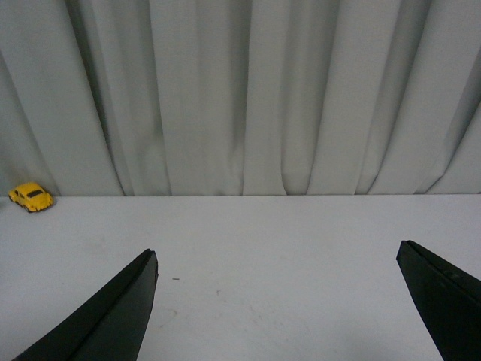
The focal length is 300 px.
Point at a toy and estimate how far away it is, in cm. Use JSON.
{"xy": [28, 195], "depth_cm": 56.1}
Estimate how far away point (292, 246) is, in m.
0.48
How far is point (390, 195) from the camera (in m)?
0.60
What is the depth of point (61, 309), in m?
0.38
